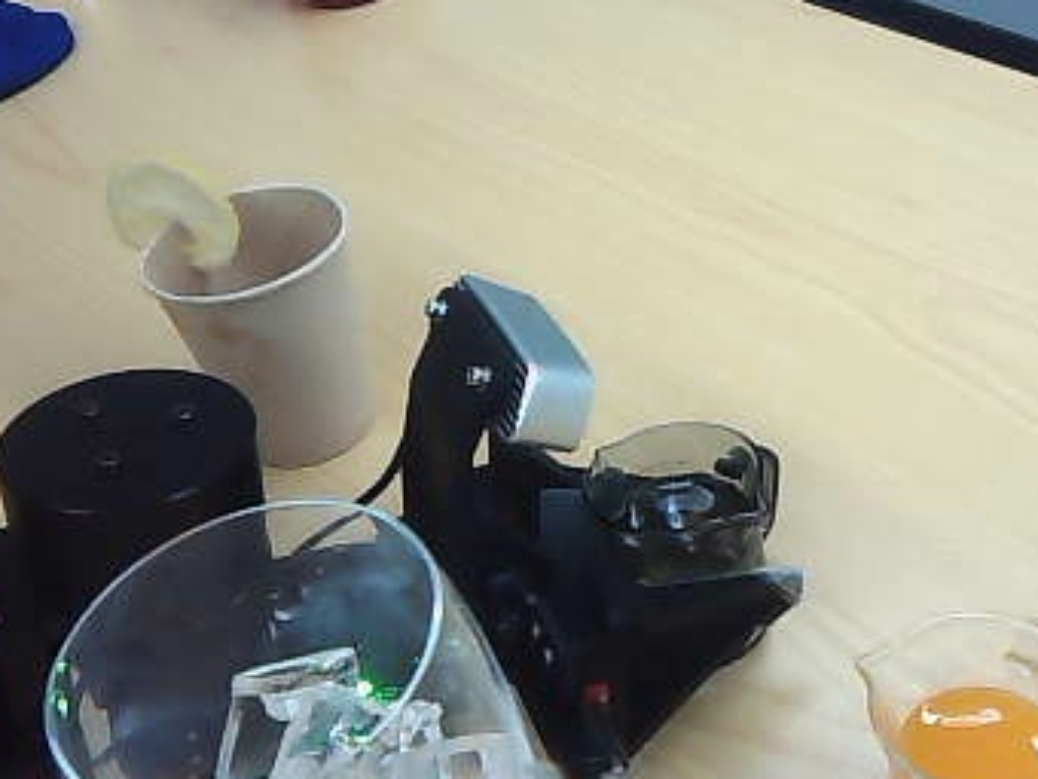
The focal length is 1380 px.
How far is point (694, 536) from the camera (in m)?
0.44
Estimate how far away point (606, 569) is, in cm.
41.5
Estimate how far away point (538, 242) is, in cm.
66.4
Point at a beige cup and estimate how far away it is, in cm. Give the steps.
Pixel: (270, 322)
Opposite edges: (241, 242), (367, 426)
Apparent size = sqrt((367 - 241)^2 + (426 - 242)^2) = 223 px
Real size ≈ 8.8 cm
Depth = focal length * real size / apparent size = 1380 * 8.8 / 223 = 54.5 cm
